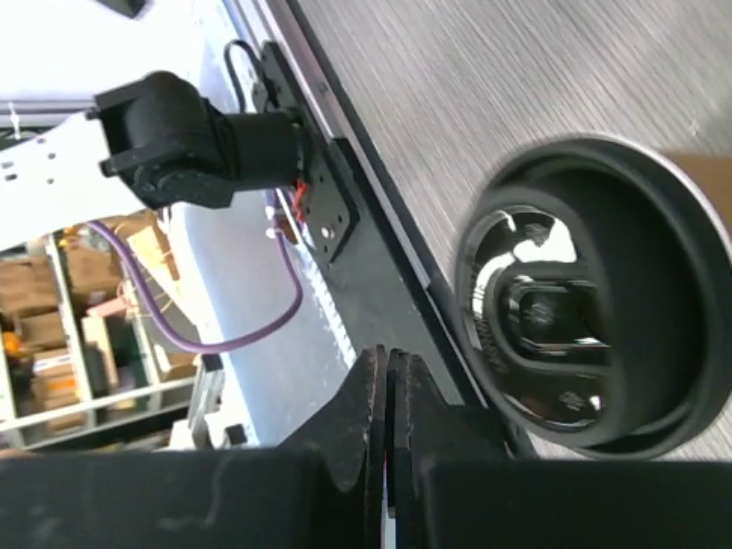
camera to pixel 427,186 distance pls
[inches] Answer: 14.5 in
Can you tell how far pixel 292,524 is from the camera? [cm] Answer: 3.5 cm
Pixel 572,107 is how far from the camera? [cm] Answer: 26.2 cm
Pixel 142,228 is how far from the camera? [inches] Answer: 55.9 in
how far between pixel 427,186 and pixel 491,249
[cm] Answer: 21.1 cm
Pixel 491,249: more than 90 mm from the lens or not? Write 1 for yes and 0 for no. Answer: 1
